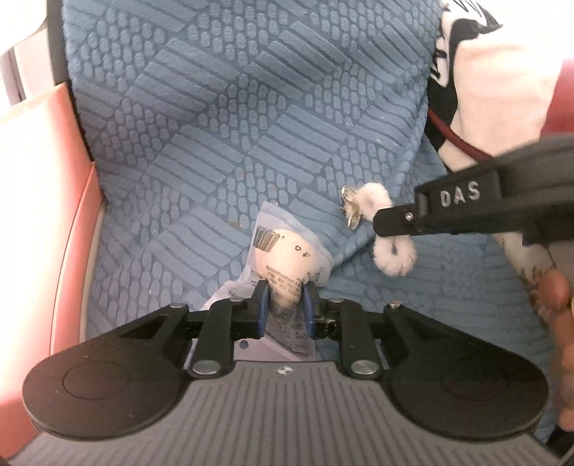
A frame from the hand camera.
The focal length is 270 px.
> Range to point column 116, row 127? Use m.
0.177 metres
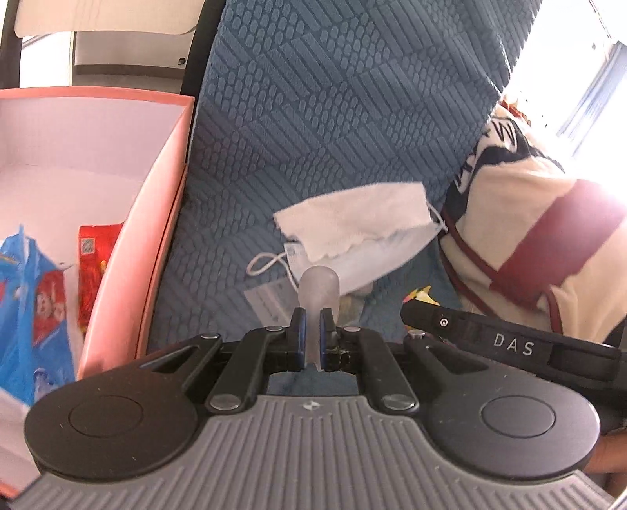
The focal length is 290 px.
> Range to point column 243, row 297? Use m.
0.263 metres
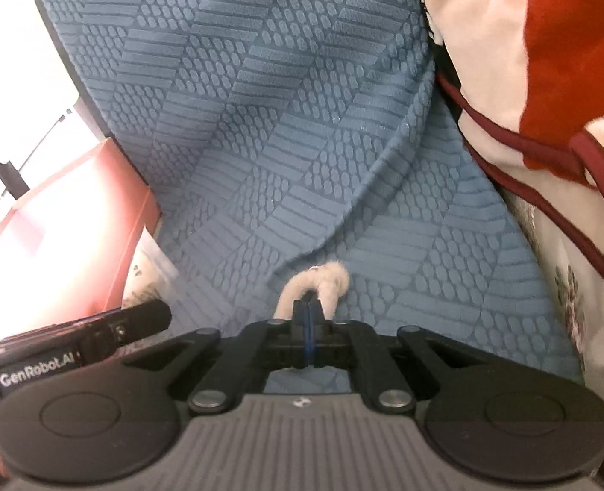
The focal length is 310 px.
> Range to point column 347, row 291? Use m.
0.242 metres
